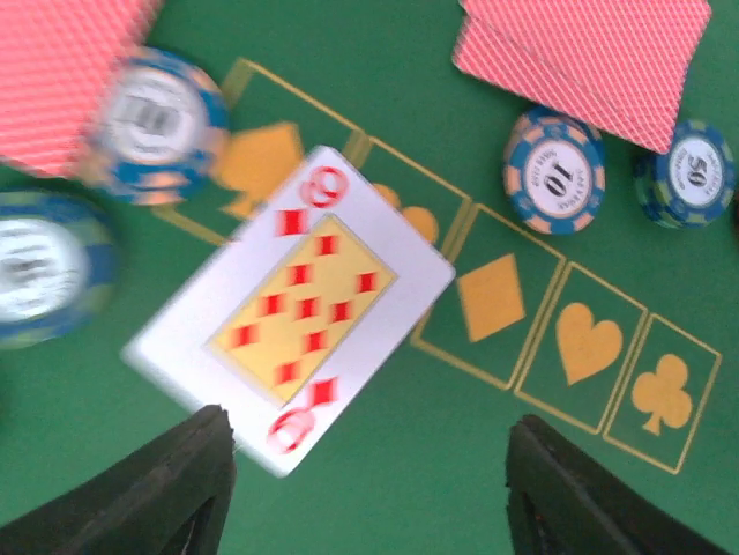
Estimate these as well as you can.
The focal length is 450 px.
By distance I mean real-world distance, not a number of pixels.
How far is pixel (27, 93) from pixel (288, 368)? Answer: approx. 10.3 cm
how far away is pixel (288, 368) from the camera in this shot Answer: approx. 14.4 cm
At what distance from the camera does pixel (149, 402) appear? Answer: approx. 13.3 cm
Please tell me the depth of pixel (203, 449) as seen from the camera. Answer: approx. 8.1 cm
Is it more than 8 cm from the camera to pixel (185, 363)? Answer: yes
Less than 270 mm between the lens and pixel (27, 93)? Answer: yes
